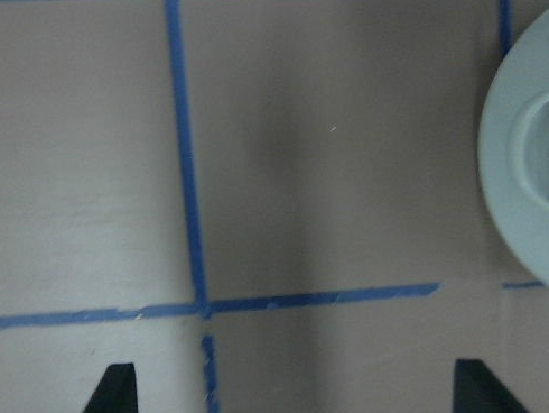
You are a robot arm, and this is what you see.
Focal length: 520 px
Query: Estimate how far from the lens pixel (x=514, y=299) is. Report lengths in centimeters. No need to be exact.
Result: 42 cm.
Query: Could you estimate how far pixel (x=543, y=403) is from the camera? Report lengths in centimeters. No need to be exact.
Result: 44 cm.
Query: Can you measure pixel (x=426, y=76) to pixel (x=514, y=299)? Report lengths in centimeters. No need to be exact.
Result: 19 cm.
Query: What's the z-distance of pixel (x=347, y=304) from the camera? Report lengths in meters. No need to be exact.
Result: 0.40 m.
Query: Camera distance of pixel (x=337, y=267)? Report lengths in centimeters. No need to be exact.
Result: 39 cm.
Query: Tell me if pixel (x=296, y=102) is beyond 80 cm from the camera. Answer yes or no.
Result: No.
